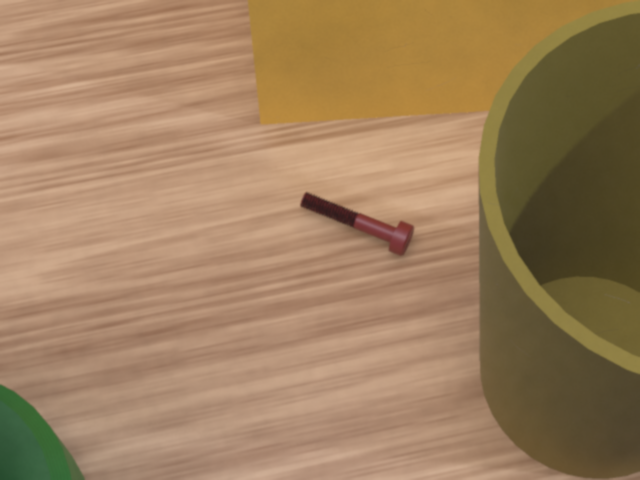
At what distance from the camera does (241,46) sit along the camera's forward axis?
36.0cm

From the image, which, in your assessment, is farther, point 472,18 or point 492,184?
point 472,18

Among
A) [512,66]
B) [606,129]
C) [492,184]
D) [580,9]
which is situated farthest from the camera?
[512,66]

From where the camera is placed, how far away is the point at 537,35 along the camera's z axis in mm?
316

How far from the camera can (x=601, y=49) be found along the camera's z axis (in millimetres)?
239

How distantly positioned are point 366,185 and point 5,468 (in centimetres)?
13.1

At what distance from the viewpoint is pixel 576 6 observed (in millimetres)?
305

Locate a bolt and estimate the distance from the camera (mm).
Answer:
(362, 222), 325 mm

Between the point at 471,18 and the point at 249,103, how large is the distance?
78 millimetres

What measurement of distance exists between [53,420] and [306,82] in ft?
0.382

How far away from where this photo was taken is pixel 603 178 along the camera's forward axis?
0.281 m

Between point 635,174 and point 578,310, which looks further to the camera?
point 578,310

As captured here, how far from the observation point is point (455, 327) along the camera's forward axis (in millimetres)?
318

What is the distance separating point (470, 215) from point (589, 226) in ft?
0.143

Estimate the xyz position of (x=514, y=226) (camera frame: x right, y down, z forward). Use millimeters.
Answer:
(47, -3, 276)

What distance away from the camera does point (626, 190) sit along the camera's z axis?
285mm

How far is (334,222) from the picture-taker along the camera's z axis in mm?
333

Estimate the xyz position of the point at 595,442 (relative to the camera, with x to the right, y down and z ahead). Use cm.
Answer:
(6.1, 4.5, 25.6)
